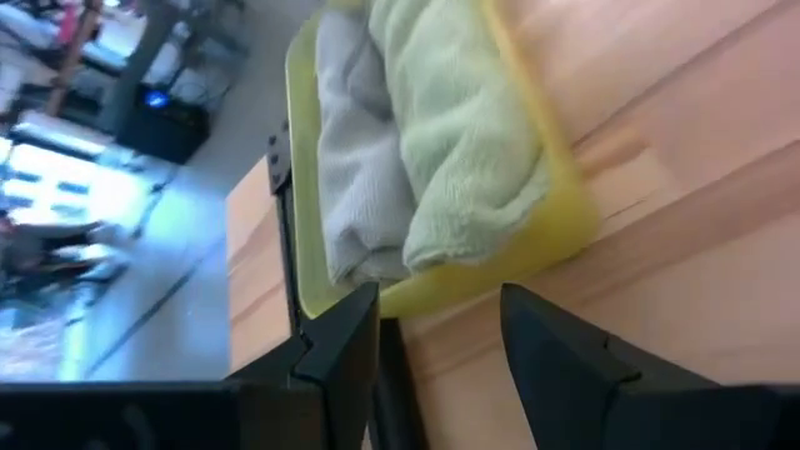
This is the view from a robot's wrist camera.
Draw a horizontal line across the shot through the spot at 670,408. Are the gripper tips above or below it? The gripper tips appear above the spot at 670,408 in the shot.
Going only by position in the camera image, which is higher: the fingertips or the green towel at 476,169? In the camera image, the green towel at 476,169 appears higher than the fingertips.
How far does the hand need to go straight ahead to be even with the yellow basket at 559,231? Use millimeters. 48 mm along the approach axis.
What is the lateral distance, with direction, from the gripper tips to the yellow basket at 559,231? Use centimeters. Just about 4.9 cm right.
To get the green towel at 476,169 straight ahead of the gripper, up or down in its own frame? It's up.
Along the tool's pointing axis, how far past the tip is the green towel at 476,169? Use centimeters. That'd be 3.4 cm.
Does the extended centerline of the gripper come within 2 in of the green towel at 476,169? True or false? true
